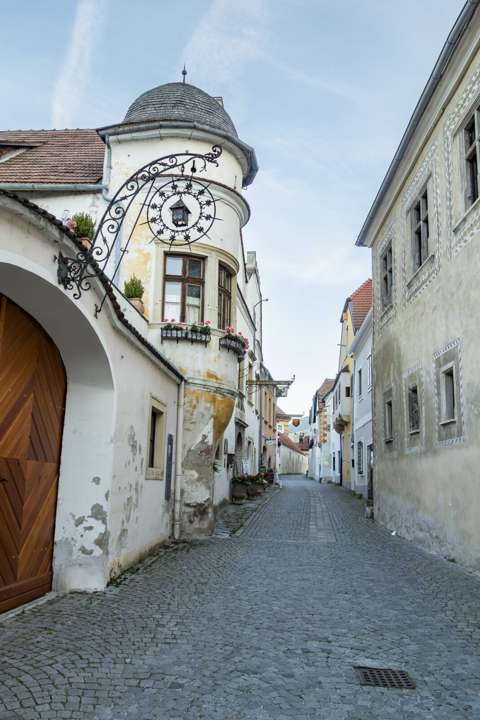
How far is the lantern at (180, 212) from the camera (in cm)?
829.7
